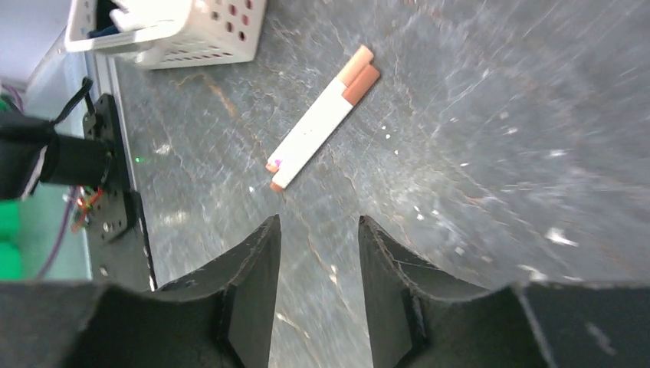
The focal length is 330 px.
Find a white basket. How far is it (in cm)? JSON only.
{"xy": [211, 36], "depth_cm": 26.8}
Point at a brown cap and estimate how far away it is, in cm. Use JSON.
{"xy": [369, 76], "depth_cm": 24.2}
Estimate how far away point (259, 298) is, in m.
0.092
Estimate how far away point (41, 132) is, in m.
0.335
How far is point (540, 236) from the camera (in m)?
0.182
